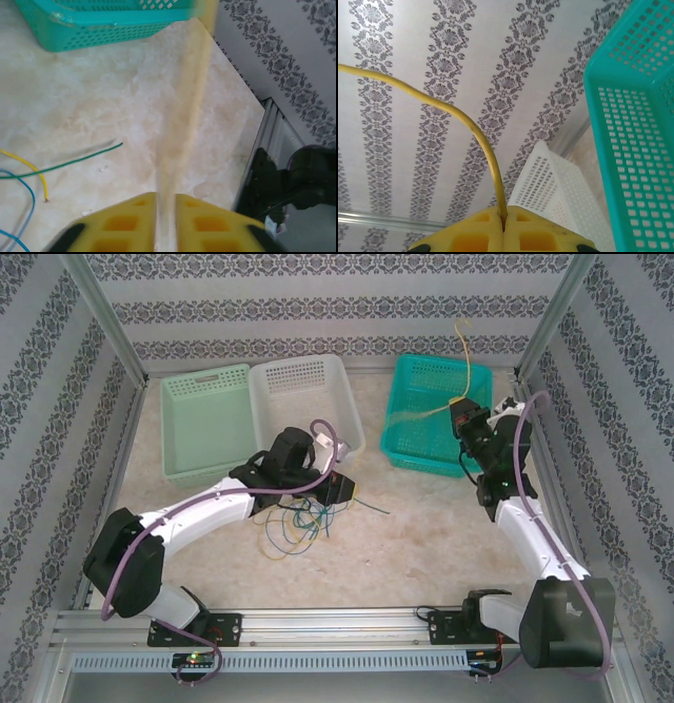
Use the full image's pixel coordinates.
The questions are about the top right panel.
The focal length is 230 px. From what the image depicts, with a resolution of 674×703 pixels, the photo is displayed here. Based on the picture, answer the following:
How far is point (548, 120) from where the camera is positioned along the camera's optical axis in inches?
22.42

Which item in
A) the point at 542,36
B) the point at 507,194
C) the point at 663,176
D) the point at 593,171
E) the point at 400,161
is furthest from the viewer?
the point at 507,194

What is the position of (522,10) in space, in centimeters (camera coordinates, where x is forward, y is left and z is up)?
(40.3, -2.9, 19.9)

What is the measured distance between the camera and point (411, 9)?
1.300 feet

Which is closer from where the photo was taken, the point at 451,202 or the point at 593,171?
the point at 593,171

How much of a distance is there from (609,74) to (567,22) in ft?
0.417

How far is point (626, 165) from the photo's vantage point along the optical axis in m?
0.293

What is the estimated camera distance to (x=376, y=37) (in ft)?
1.398

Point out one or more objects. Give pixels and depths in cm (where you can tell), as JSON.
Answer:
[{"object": "teal basket", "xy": [646, 164], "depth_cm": 29.7}, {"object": "yellow cable", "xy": [465, 119]}]

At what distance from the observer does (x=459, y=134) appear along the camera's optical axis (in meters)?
0.598

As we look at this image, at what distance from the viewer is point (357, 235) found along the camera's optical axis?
0.812m

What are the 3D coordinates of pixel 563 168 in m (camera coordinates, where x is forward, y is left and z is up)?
(0.449, -0.112, -0.082)

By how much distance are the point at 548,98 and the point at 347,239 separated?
0.837 meters

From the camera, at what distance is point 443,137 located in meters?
0.602

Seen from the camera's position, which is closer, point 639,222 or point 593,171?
point 639,222

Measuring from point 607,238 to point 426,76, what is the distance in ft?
1.450

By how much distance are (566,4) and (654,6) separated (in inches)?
5.66

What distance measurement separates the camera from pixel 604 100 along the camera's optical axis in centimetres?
35.3
